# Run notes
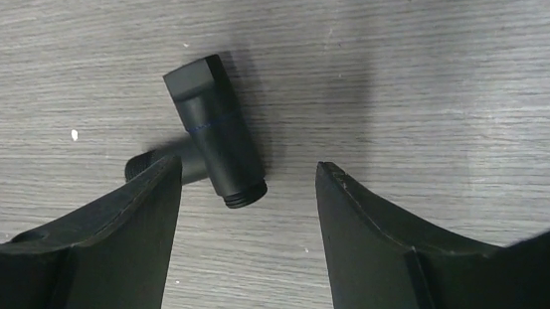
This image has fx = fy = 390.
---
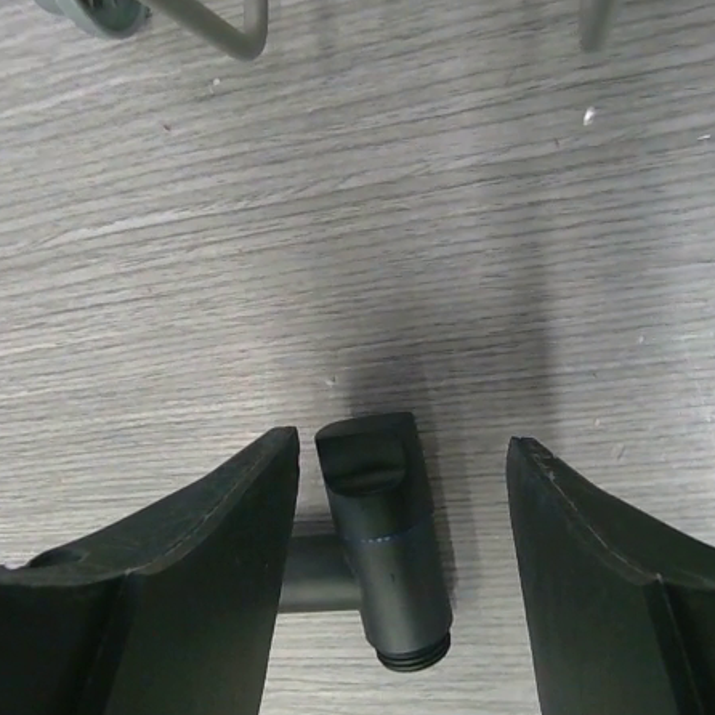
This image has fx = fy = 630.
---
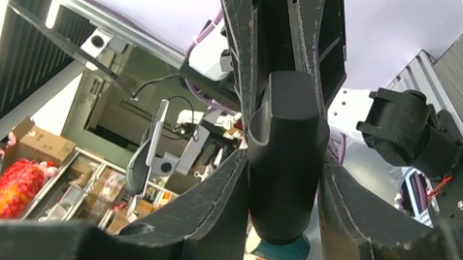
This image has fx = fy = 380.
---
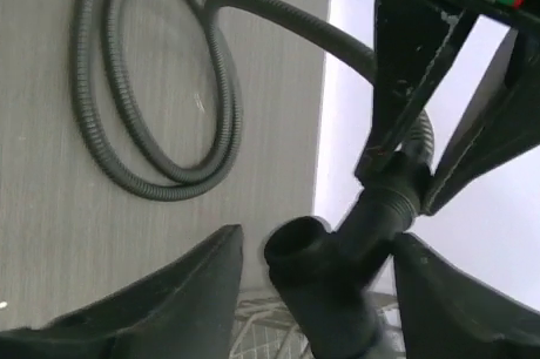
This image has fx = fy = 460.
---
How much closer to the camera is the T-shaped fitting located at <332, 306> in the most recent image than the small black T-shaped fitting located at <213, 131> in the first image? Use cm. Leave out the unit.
3.7

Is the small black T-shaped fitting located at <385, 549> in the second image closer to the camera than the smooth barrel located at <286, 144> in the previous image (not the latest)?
nope

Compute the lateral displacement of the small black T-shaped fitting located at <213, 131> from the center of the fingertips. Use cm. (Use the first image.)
left: 1.4

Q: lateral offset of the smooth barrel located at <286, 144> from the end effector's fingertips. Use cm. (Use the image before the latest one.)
right: 0.2

